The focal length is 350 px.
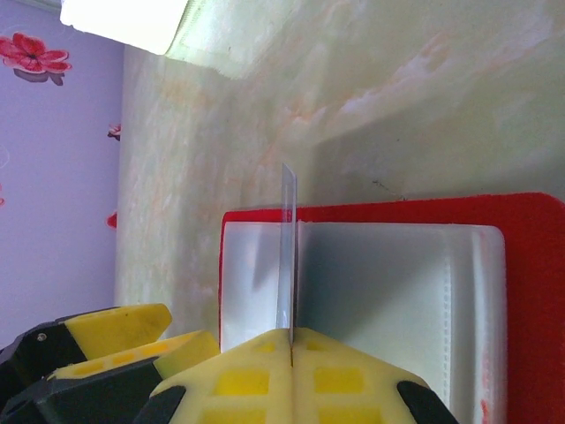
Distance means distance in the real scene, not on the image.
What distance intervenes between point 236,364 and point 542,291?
6.4cm

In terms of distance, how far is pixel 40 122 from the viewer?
1.977 ft

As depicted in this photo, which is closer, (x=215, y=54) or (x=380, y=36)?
(x=380, y=36)

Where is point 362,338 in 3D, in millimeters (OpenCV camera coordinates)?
(24, 39, 105)

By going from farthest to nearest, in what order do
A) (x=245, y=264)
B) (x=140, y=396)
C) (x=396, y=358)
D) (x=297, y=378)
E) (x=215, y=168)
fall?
(x=215, y=168)
(x=245, y=264)
(x=140, y=396)
(x=396, y=358)
(x=297, y=378)

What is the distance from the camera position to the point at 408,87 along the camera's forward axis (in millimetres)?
102

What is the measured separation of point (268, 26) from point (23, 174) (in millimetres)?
594

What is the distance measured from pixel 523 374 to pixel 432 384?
0.069ft

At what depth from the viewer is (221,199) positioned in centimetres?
21.1

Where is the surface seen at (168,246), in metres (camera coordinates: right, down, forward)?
(-0.102, 0.029, 0.300)

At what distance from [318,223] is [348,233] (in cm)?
1.7

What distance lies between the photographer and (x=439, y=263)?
0.083 meters

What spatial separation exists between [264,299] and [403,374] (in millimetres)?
88

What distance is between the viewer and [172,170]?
30.5cm

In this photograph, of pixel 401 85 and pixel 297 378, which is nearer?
pixel 297 378

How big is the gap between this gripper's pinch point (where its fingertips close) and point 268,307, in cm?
5.4

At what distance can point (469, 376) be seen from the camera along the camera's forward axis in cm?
7.6

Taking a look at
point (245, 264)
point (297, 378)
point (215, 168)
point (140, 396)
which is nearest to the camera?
point (297, 378)

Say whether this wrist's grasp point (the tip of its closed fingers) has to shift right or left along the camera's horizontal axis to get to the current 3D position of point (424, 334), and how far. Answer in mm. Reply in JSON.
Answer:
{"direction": "right", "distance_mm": 33}

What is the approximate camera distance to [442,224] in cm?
8.6

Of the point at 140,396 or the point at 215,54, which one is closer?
the point at 140,396

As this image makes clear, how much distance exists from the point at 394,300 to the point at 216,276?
0.137 metres

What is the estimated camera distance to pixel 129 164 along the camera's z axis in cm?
49.6

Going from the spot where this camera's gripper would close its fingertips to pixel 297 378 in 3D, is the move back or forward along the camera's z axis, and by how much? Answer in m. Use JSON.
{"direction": "back", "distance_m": 0.027}

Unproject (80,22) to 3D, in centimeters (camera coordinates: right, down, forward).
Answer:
(-18.3, -17.0, 30.5)

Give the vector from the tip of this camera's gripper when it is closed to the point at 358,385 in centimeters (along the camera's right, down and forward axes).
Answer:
(1.3, -0.3, -2.7)

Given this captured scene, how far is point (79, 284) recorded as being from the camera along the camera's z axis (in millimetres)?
597
